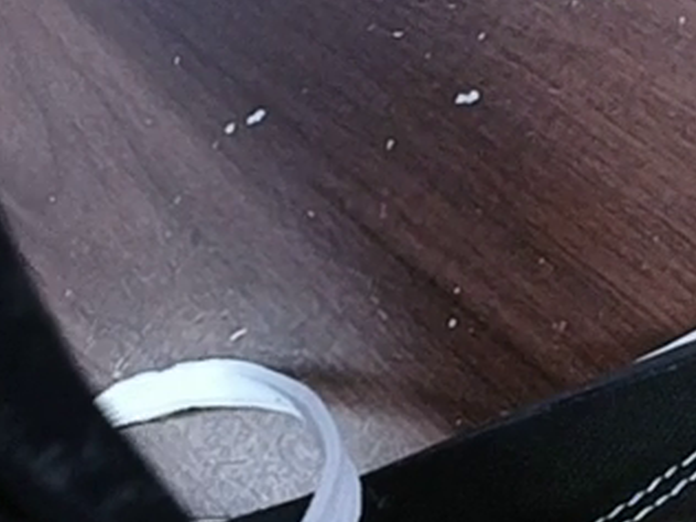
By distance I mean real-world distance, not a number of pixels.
### Please give distance of the spot at pixel <205, 364> from the spot at pixel <503, 487>. Tell me briefly.
Somewhere around 7.9 cm.

### Depth estimate for the spot at pixel <205, 364>, please. Tell me briefly.
Looks like 16.2 cm.

### Of the spot at pixel <468, 263> and the spot at pixel <5, 133>, is the latter farther from the camera? (Y/N)
Y.

### Depth comparison between the spot at pixel <503, 487> and the spot at pixel <170, 446>: which is farther? Tell me briefly.
Looks like the spot at pixel <170, 446>.

### In this picture, how far from the camera is the spot at pixel <256, 483>? Tell me briefly.
The depth is 15.3 cm.

### What is the distance between the camera and the spot at pixel <694, 84>? Tell me briefly.
Roughly 13.9 cm from the viewpoint.

